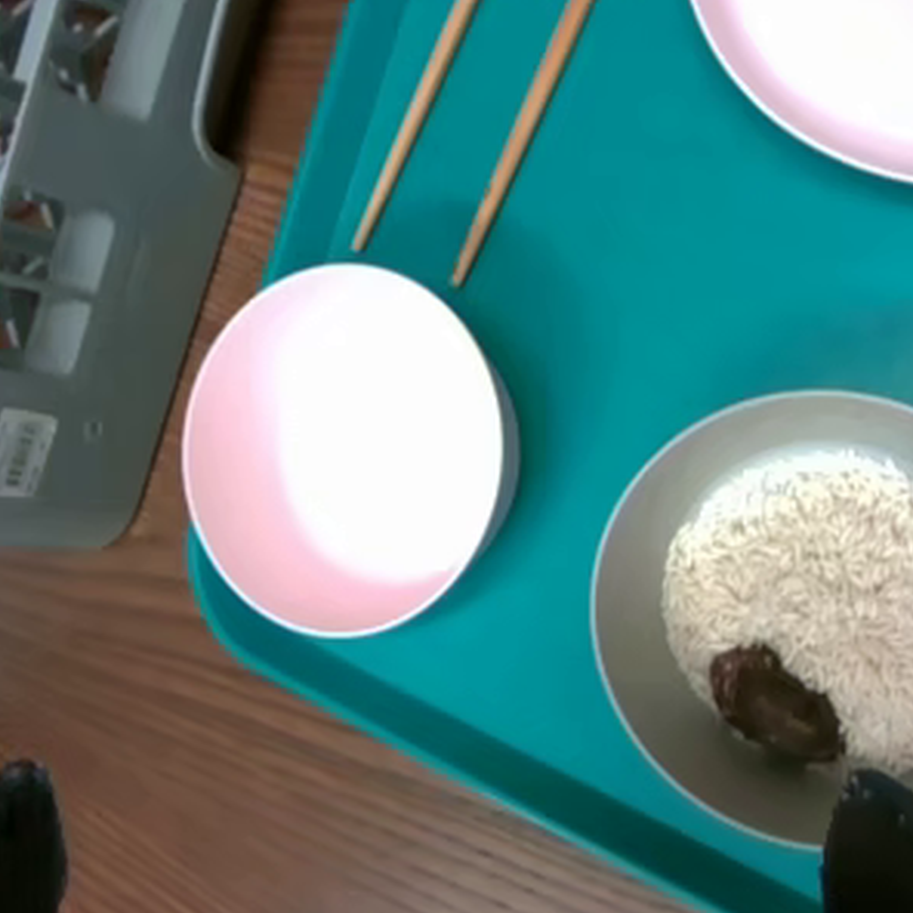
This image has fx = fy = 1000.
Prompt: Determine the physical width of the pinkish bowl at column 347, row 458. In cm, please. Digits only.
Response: 11.6

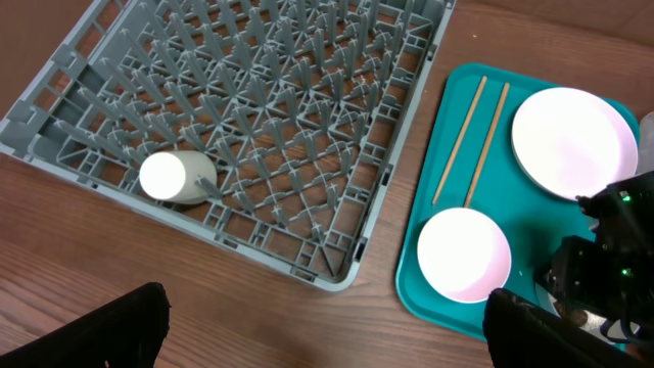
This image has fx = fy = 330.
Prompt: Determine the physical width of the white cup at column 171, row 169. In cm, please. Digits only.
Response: 6.0

